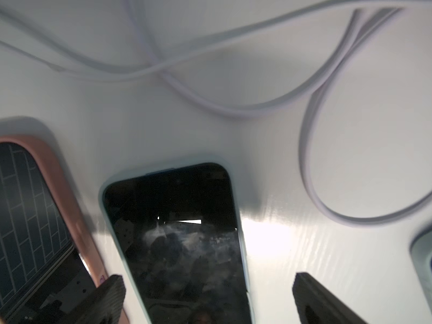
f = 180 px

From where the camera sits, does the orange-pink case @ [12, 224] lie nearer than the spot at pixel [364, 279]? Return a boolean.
true
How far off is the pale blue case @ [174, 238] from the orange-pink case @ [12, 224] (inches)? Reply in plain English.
Straight-line distance, the orange-pink case @ [12, 224] to the pale blue case @ [174, 238]: 3 in.
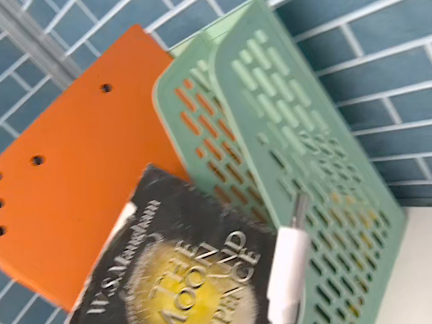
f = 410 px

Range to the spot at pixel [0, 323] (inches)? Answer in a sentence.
The camera is separated from the spot at pixel [0, 323] by 25 in.
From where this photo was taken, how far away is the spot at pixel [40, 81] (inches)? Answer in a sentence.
Seen from the camera, the spot at pixel [40, 81] lies at a depth of 27 in.
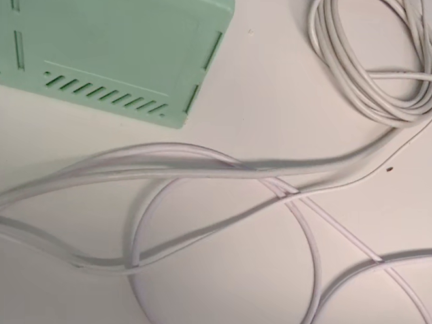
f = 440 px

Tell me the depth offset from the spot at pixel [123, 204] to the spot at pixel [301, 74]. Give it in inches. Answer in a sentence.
The additional distance from the camera to the spot at pixel [301, 74], beyond the spot at pixel [123, 204], is 3 in.
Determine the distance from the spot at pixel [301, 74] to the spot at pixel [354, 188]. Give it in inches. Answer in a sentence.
The actual distance between the spot at pixel [301, 74] and the spot at pixel [354, 188] is close to 3 in.
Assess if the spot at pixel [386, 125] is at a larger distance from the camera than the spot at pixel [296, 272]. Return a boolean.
true
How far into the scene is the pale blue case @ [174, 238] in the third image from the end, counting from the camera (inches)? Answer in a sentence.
The camera is separated from the pale blue case @ [174, 238] in the third image from the end by 4 in.
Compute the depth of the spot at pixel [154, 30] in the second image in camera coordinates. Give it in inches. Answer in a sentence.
From the lens, the spot at pixel [154, 30] in the second image is about 20 in away.
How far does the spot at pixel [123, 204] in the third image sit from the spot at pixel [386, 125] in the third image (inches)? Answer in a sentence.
The estimated distance from the spot at pixel [123, 204] in the third image to the spot at pixel [386, 125] in the third image is 8 in.
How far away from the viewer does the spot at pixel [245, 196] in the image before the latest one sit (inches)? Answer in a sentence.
The spot at pixel [245, 196] in the image before the latest one appears at a camera distance of 16 in.
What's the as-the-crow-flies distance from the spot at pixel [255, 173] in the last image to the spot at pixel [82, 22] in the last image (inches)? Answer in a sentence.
In the real scene, the spot at pixel [255, 173] in the last image and the spot at pixel [82, 22] in the last image are separated by 5 in, point to point.
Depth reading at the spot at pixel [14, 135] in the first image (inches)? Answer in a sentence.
The estimated depth of the spot at pixel [14, 135] in the first image from the camera is 3 in.
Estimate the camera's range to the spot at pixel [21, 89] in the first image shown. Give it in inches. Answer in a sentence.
The camera depth at the spot at pixel [21, 89] in the first image shown is 3 in.
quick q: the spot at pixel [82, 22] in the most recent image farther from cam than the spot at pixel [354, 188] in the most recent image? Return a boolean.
false
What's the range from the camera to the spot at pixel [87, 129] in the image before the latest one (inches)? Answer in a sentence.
Judging by eye, the spot at pixel [87, 129] in the image before the latest one is 15 in from the camera.
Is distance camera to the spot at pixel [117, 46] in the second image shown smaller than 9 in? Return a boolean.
false
